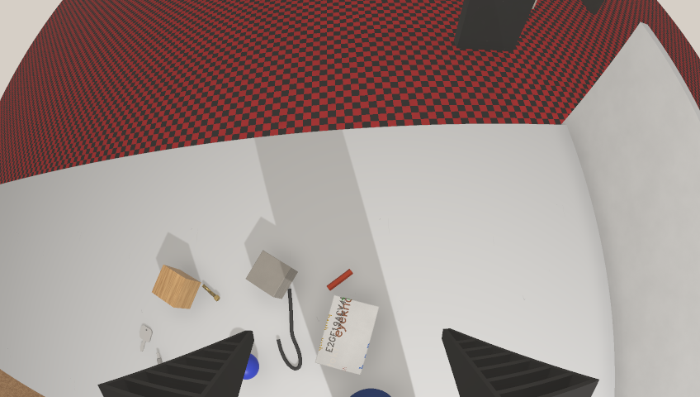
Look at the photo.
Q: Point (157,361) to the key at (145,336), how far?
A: 2.0 inches
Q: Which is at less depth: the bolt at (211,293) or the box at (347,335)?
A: the box
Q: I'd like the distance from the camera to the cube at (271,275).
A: 16.8 inches
